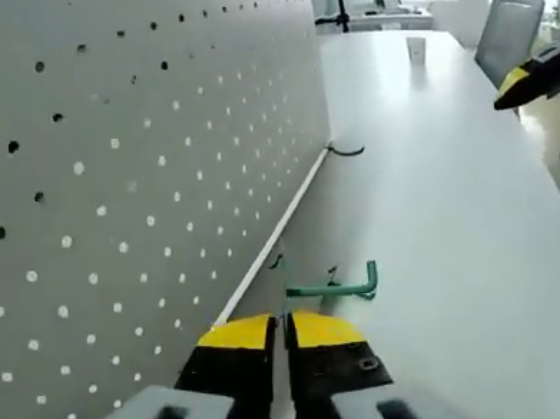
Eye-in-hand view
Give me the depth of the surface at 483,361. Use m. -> From the lens, the surface at 483,361 is about 0.171 metres away.
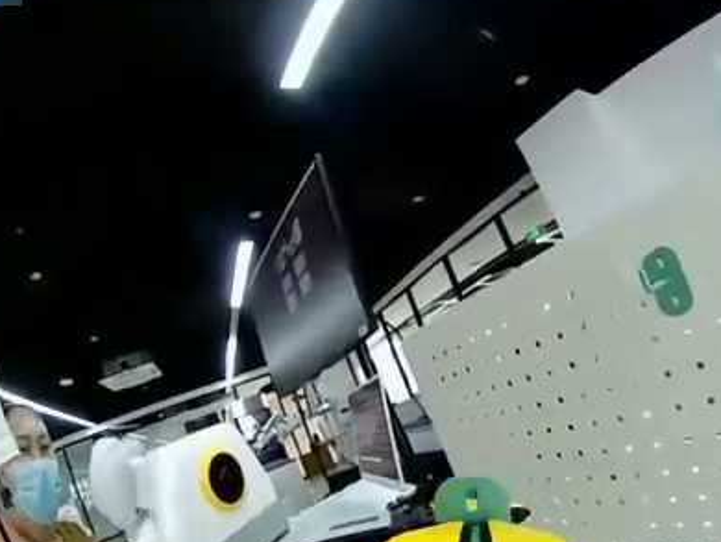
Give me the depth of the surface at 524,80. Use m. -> From the lens, the surface at 524,80 is about 2.323 metres away.
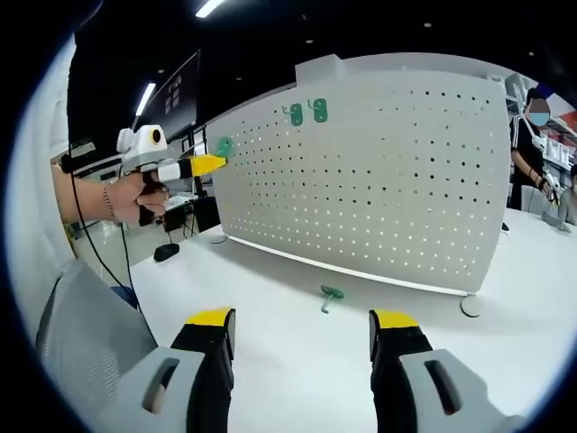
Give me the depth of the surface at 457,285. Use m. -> From the lens, the surface at 457,285 is about 0.243 metres away.
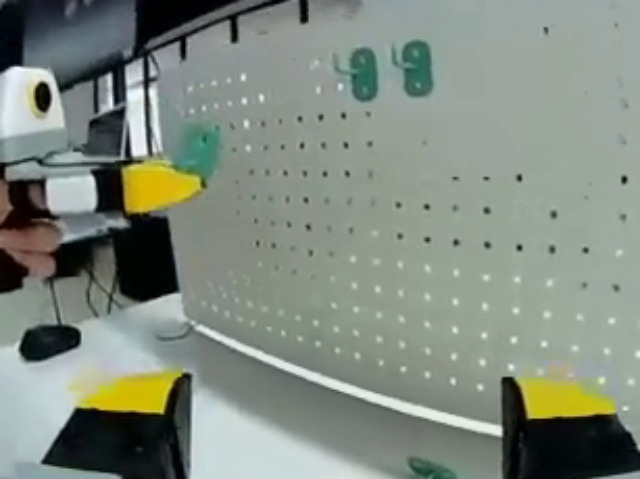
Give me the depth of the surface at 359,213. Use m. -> From the lens, the surface at 359,213 is about 0.392 metres away.
